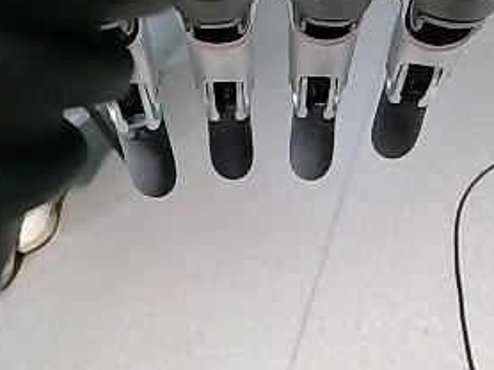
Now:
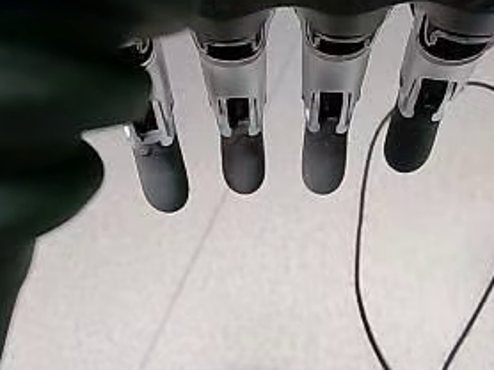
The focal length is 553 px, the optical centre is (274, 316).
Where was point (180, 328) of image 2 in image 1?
out of view
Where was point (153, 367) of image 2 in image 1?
out of view
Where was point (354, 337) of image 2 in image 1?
out of view
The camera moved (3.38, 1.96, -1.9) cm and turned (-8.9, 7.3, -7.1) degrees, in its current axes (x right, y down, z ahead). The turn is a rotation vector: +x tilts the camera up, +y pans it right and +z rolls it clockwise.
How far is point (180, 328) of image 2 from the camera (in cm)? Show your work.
In image 1: out of view, so can't triangulate
Depth by eye ≈ 60.1 cm
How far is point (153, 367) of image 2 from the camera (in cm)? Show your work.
In image 1: out of view, so can't triangulate
Depth by eye ≈ 58.5 cm
